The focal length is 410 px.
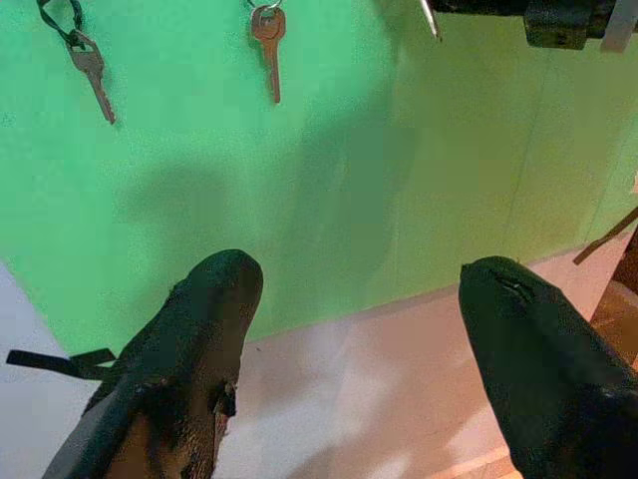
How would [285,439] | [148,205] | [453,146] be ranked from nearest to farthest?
1. [148,205]
2. [453,146]
3. [285,439]

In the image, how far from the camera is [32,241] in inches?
9.33

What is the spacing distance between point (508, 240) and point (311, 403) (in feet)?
0.856

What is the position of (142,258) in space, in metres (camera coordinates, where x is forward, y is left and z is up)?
(0.267, 0.119, -0.011)

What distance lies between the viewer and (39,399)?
0.990 feet

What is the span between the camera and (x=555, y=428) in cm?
6.4

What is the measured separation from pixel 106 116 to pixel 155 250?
95 millimetres

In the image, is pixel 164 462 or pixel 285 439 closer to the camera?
pixel 164 462

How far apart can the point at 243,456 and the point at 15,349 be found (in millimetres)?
265

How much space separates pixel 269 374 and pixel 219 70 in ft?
0.886

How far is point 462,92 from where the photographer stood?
28.1 cm

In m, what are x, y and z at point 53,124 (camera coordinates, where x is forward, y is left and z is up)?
(0.208, 0.140, 0.061)

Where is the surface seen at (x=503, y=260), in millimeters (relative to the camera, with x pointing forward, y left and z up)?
(91, -41, -4)

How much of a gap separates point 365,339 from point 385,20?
28.0 centimetres

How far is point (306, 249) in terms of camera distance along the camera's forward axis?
0.310 m

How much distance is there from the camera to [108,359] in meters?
0.301

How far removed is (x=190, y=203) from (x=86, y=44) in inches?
3.98

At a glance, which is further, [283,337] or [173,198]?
[283,337]

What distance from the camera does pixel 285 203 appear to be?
11.10 inches

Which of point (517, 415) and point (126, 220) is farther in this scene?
point (126, 220)

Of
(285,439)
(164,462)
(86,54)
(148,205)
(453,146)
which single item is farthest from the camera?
(285,439)

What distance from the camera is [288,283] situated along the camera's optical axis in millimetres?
323

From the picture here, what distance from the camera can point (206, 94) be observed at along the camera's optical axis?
226 millimetres
